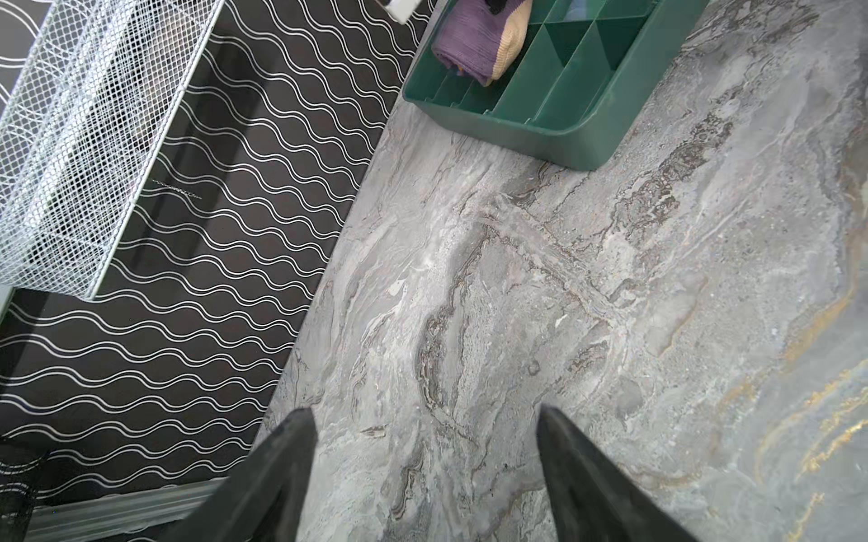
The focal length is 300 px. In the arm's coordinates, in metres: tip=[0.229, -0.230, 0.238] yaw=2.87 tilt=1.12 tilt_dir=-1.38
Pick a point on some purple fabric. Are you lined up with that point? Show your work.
Purple fabric: pixel (465, 46)
Spot straight below the gripper: (611, 423)
Offset right in the image ≈ -0.015 m
Offset up in the image ≈ 0.300 m
Image right, in the arm's axes = (cos(yaw), sin(yaw)) = (cos(2.87), sin(2.87)) = (-0.963, 0.268)
Image up, in the arm's axes = (-sin(yaw), cos(yaw)) = (-0.268, -0.963)
Move = offset right × image right + offset up × image up = -0.015 × (-0.963, 0.268) + 0.300 × (-0.268, -0.963) = (-0.066, -0.293) m
Target = tip + move = (0.229, -0.230) + (-0.066, -0.293) = (0.163, -0.523) m
Distance to move = √((-0.066)² + (-0.293)²) = 0.300 m
Lined up (within 0.02 m)? 0.300 ≥ 0.02, so no
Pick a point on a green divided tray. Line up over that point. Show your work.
Green divided tray: pixel (562, 106)
Spot straight below the gripper: (611, 423)
Offset right in the image ≈ 0.034 m, ignoring height (the point only appears left of the landing spot because of the viewpoint)
Offset up in the image ≈ 0.272 m
Image right, in the arm's axes = (cos(yaw), sin(yaw)) = (cos(2.87), sin(2.87)) = (-0.963, 0.268)
Image up, in the arm's axes = (-sin(yaw), cos(yaw)) = (-0.268, -0.963)
Move = offset right × image right + offset up × image up = 0.034 × (-0.963, 0.268) + 0.272 × (-0.268, -0.963) = (-0.106, -0.253) m
Target = tip + move = (0.229, -0.230) + (-0.106, -0.253) = (0.123, -0.483) m
Distance to move = √((-0.106)² + (-0.253)²) = 0.274 m
Lined up to begin with (within 0.02 m)? 0.274 ≥ 0.02, so no
